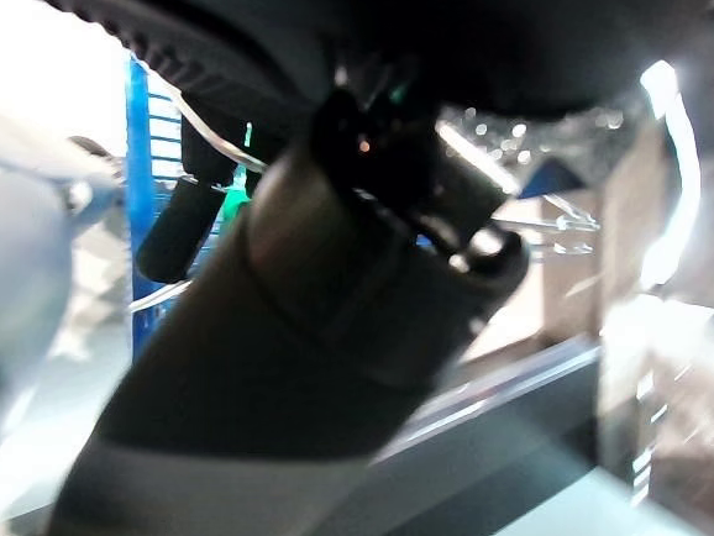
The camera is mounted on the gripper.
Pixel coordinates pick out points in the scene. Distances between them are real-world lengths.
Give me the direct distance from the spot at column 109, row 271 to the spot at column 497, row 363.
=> 26.2 inches
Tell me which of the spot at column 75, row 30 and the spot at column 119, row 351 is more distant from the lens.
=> The spot at column 119, row 351
